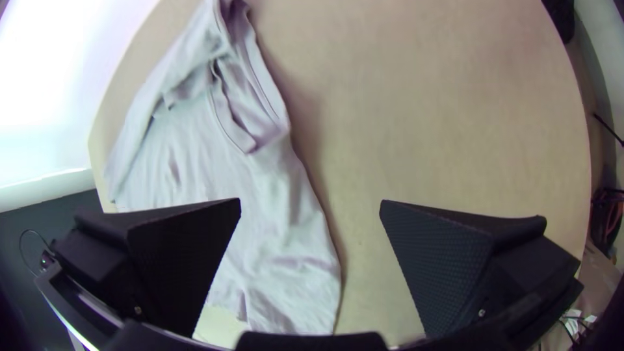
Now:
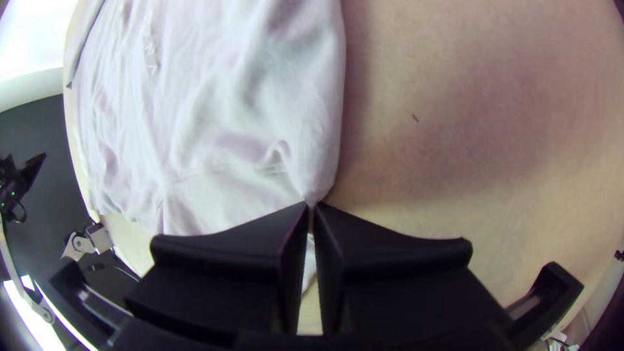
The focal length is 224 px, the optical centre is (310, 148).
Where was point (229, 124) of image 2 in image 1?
[278, 253]
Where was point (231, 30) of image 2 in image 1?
[267, 212]
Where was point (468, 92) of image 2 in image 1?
[383, 228]
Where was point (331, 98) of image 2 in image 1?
[323, 244]
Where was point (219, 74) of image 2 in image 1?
[267, 233]
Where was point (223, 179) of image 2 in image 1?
[282, 278]
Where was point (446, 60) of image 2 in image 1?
[369, 217]
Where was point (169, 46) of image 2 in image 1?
hidden
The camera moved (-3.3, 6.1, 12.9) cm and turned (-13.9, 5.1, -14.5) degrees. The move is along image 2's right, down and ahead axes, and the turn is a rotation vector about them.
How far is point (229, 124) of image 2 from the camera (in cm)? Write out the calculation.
In image 1: (278, 253)
Lens distortion: too large to triangulate
Depth by eye ≈ 11.5 cm
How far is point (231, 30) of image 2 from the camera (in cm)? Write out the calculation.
In image 1: (267, 212)
Lens distortion: too large to triangulate
Depth by eye ≈ 10.4 cm
